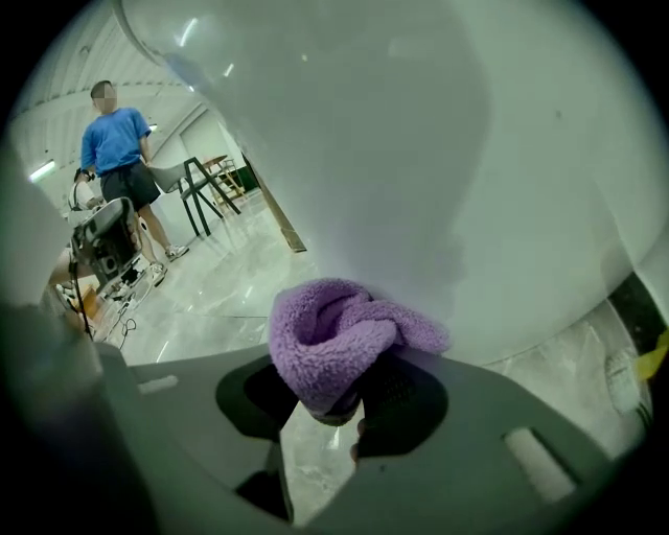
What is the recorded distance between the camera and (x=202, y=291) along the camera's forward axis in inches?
19.61

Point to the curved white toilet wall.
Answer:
(438,156)

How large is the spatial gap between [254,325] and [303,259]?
220 millimetres

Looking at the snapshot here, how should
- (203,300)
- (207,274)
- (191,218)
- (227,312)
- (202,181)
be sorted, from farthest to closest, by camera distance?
(191,218) > (202,181) > (207,274) > (203,300) > (227,312)

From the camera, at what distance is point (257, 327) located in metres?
0.312

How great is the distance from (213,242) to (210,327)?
0.805 metres

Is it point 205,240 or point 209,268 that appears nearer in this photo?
point 209,268

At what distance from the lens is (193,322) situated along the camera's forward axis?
14.90 inches

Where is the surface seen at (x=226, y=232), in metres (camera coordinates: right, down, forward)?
(-0.772, -0.208, 1.001)

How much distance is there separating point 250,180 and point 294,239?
329.6cm

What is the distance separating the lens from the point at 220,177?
2.579 m

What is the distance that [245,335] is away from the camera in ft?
0.992

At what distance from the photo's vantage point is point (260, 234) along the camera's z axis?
728 millimetres

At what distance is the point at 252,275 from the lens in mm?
472

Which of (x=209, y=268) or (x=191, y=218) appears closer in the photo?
(x=209, y=268)

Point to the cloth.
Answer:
(340, 333)

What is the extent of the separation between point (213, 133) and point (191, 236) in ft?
11.198

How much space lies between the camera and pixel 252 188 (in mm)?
2928

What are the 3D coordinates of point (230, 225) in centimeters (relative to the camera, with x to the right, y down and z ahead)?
(-83.0, -29.1, 112.5)
